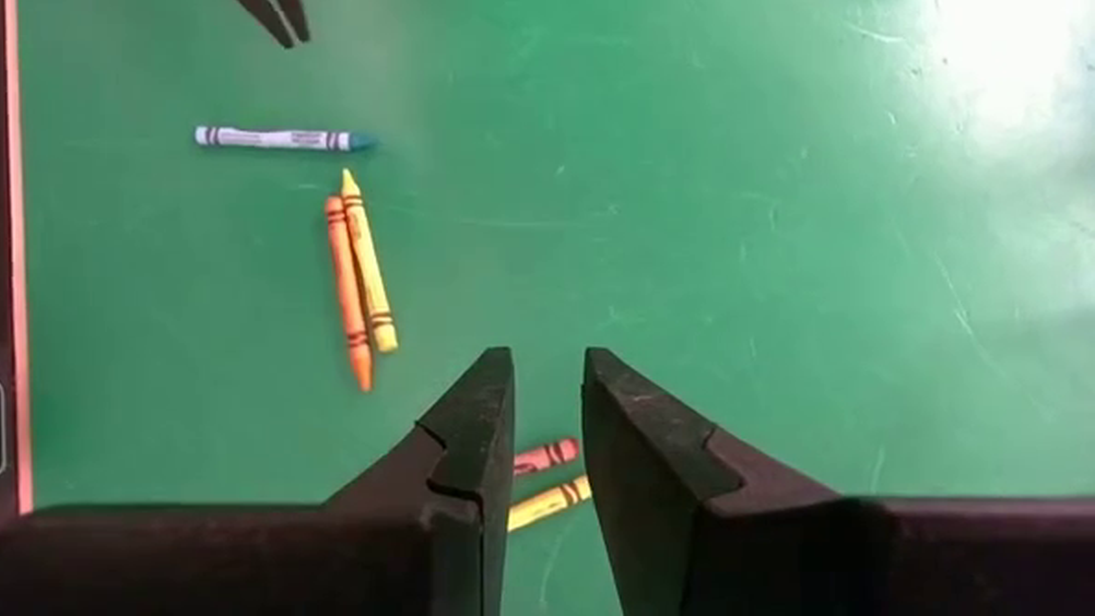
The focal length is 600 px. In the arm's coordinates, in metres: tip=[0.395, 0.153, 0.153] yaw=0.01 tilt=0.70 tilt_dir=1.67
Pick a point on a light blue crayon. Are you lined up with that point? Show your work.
Light blue crayon: at (281, 137)
Going straight down, the gripper lands at: (553, 441)
Error right in the image ≈ -0.131 m
Error up in the image ≈ 0.145 m
Image right, in the arm's axes = (cos(yaw), sin(yaw)) = (cos(0.01), sin(0.01)) = (1.000, 0.010)
Image up, in the arm's axes = (-sin(yaw), cos(yaw)) = (-0.010, 1.000)
Move = error right · image right + error up · image up = -0.131 · (1.000, 0.010) + 0.145 · (-0.010, 1.000) = (-0.132, 0.144) m
New position = tip + move = (0.395, 0.153) + (-0.132, 0.144) = (0.263, 0.297) m
Length of the move = √((-0.132)² + 0.144²) = 0.195 m
Lined up (within 0.02 m)? 0.195 ≥ 0.02, so no
